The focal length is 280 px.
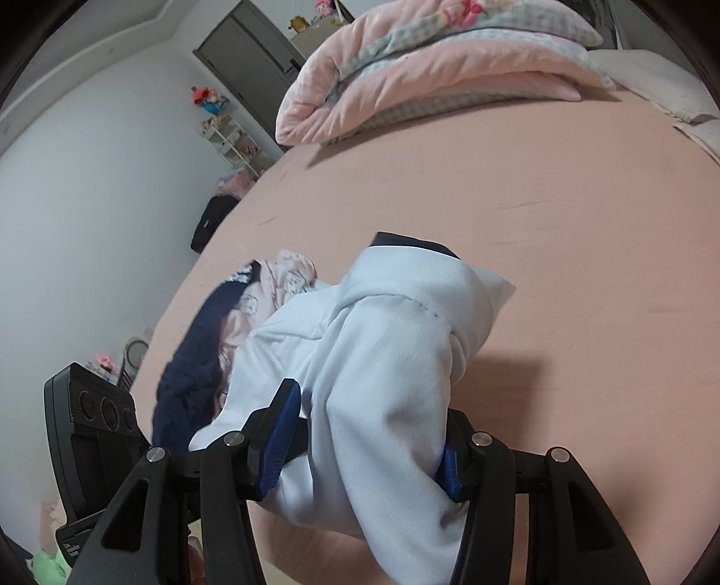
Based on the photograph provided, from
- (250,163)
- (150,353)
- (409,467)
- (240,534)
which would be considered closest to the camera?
(240,534)

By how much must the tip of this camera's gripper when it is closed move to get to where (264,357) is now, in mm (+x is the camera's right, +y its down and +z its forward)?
(-52, -12, 12)

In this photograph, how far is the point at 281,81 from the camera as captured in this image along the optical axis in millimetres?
1892

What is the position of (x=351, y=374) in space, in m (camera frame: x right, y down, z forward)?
(-0.003, 0.021, 0.093)

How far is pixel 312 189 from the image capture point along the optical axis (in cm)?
64.9

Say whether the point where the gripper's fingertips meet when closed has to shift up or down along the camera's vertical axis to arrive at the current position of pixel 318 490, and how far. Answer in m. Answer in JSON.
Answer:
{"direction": "down", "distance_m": 0.033}

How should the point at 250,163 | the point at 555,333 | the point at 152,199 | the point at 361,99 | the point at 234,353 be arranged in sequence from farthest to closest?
the point at 250,163 > the point at 152,199 > the point at 361,99 > the point at 234,353 > the point at 555,333

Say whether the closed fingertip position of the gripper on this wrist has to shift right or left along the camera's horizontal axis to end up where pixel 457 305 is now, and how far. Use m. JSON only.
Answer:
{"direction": "right", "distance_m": 0.038}

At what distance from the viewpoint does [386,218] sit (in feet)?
1.277

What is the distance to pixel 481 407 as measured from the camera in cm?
18.2

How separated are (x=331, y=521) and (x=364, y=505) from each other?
0.034m

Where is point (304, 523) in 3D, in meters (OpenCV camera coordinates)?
(-0.023, 0.088, 0.088)

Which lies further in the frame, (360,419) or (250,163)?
(250,163)

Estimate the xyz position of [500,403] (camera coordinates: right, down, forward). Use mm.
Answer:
(103, 67, 175)

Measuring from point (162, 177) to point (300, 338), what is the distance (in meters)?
2.467

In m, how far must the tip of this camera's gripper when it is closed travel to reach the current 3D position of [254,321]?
0.260

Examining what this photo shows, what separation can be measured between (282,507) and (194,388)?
252 mm

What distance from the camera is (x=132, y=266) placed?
151.2 cm

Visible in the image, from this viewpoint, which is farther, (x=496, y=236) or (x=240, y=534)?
(x=496, y=236)

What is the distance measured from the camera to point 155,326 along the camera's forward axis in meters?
1.659

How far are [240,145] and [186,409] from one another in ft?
8.821

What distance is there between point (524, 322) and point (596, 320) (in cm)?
6.6

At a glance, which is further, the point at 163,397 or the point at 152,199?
the point at 152,199

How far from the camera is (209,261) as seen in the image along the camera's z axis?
79.9 cm

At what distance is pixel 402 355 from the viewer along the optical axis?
0.092m

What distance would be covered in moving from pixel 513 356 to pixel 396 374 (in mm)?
148

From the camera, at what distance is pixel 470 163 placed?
1.194ft
